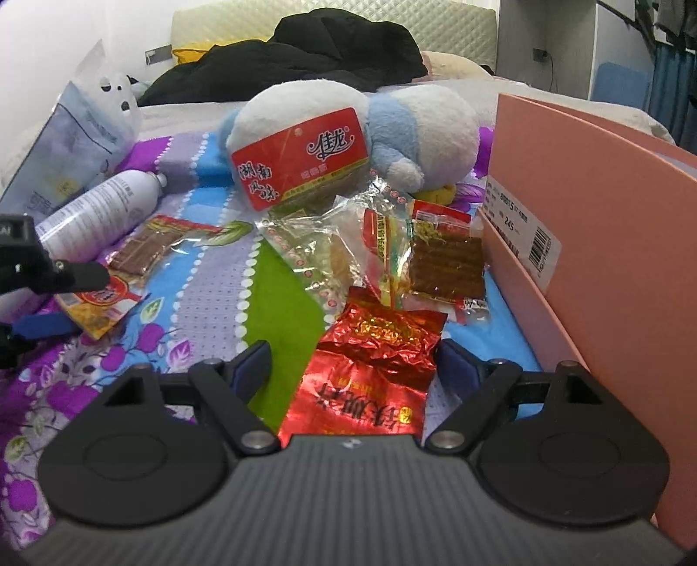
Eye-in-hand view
Q: How far apart, point to point, are the red foil packet seen at (370,366) and the pink box seen at (610,244)?
A: Around 0.114 meters
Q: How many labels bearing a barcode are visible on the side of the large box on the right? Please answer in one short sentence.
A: There is one label bearing a barcode on the side of the box.
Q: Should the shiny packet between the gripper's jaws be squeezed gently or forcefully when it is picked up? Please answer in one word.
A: Gently
Q: what is distance of the red foil packet seen at (370,366) to the camera
A: Around 0.139 meters
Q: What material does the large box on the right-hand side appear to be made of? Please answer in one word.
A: Cardboard
